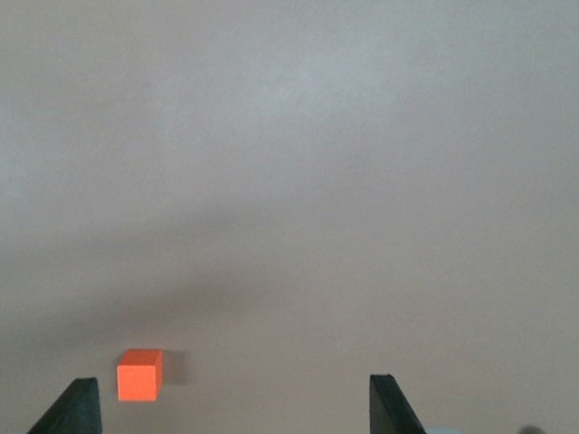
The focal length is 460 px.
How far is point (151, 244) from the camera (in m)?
0.616
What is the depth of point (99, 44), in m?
0.572
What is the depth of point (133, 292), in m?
0.627
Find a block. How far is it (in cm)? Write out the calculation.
Location: (139, 369)
Opposite edges: (140, 349), (140, 400)
Apparent span = 400 - 349 = 51 px
Actual span: about 6.6 cm
Distance from the camera = focal length * actual span / apparent span = 460 * 6.6 / 51 = 59.5 cm
